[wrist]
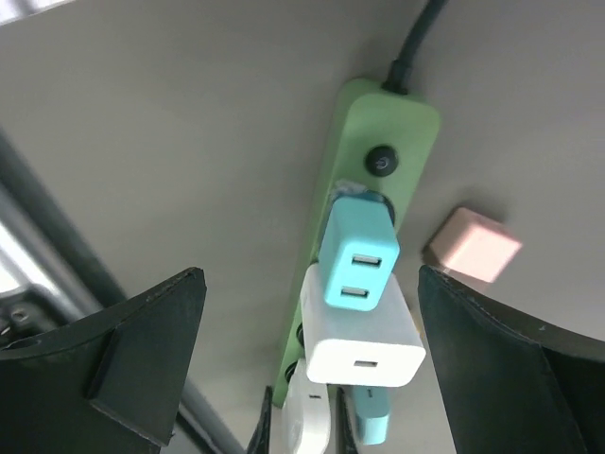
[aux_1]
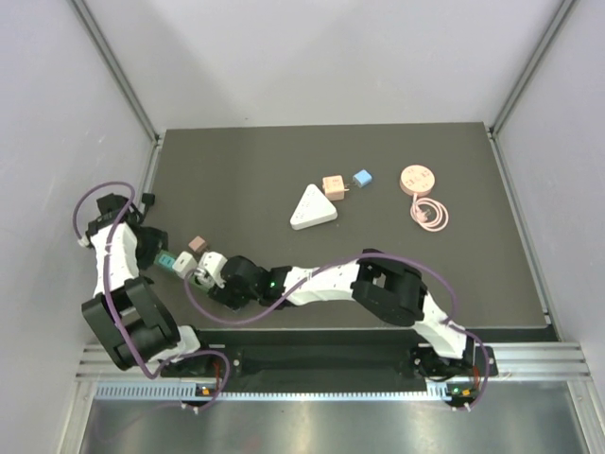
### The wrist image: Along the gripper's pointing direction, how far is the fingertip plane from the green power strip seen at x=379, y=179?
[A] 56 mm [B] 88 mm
[A] 56 mm

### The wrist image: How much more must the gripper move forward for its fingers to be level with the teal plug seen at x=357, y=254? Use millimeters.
10 mm

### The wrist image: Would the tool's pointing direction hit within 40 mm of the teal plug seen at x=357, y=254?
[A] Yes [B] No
[A] Yes

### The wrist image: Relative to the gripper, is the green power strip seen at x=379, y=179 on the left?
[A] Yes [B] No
[B] No

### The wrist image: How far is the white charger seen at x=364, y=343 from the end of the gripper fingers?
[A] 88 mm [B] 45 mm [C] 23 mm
[B] 45 mm

